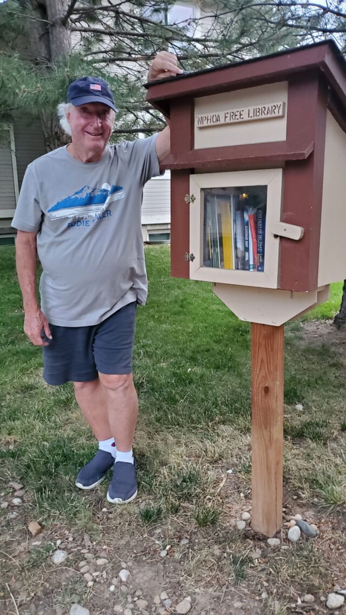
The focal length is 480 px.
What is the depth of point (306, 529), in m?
1.96
